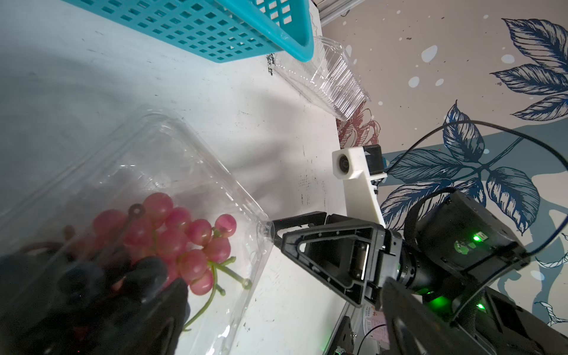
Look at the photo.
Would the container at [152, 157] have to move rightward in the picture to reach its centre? yes
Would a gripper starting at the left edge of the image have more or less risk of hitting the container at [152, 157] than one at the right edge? more
